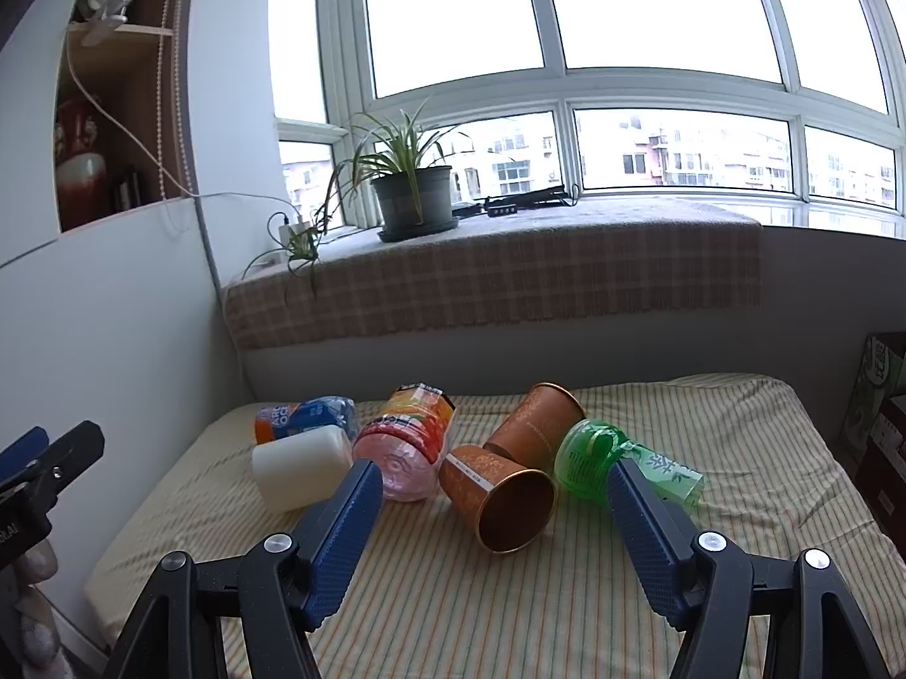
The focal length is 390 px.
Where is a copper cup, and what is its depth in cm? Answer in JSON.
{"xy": [493, 482], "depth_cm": 26.8}
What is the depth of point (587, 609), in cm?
22.8
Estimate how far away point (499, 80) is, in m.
1.039
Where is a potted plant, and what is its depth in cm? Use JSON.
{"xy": [391, 155], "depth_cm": 60.4}
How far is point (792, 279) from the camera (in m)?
0.482
